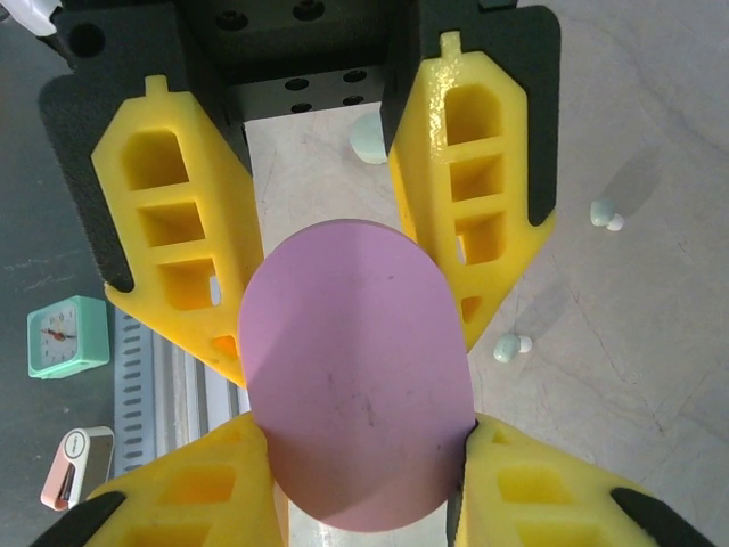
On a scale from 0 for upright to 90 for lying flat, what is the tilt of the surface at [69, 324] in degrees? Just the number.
83

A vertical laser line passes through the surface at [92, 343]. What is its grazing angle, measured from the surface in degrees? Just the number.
13

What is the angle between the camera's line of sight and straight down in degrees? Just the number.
20

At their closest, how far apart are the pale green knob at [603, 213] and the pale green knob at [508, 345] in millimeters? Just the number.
95

